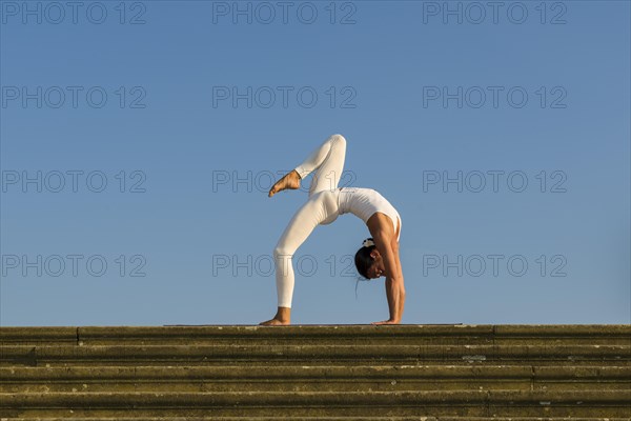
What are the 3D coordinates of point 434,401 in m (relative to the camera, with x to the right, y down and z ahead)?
(0.81, 1.29, 11.79)

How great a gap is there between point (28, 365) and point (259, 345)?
5.94 feet

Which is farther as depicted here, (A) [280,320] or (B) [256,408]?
(A) [280,320]

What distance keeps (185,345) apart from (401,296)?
3.09m

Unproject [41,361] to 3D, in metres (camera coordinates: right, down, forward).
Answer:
(-2.13, 1.17, 13.51)

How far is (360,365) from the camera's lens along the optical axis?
1300cm

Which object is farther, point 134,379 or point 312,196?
point 312,196

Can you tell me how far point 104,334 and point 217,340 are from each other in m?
0.93

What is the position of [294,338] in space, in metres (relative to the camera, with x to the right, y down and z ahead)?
(-0.16, 1.01, 13.77)

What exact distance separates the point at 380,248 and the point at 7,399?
497 cm

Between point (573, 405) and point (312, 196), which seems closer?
point (573, 405)

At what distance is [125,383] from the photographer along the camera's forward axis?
12.6 metres

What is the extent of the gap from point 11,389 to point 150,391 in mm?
1032

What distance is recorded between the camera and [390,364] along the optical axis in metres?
13.1

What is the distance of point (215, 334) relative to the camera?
1387 cm

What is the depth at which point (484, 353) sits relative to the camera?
13.2 meters

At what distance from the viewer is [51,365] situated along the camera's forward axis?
1350 centimetres

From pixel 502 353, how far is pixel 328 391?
1.56 m

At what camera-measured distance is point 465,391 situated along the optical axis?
11.9 meters

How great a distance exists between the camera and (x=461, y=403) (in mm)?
11806

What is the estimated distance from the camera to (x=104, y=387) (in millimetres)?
12559
